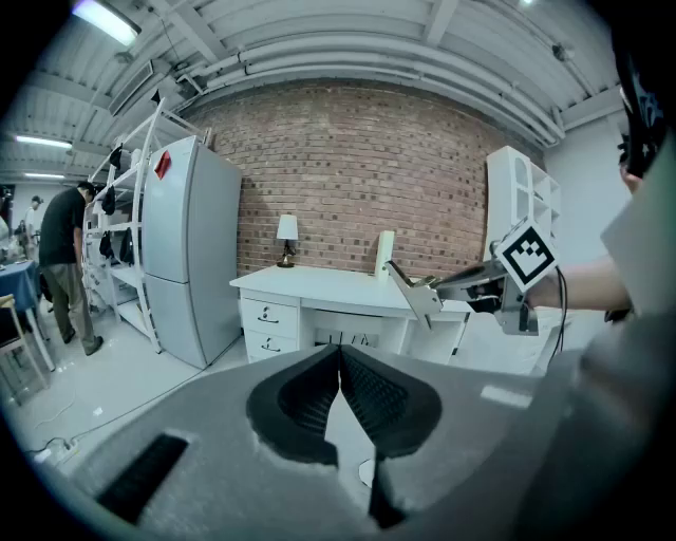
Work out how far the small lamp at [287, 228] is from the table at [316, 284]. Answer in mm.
Approx. 497 mm.
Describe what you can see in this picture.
A wide-angle view past a gripper shows a room with a white desk holding a lamp, a fridge, shelves, another gripper device with a square marker, and people off to the left.
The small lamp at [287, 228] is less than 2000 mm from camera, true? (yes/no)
Yes.
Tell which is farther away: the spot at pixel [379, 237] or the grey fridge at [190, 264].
The spot at pixel [379, 237].
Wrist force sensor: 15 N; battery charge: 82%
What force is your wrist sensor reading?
My wrist force sensor is reading 15 N.
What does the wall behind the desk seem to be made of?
It seems to be made of brick.
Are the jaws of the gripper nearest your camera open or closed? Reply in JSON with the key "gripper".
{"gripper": "closed"}
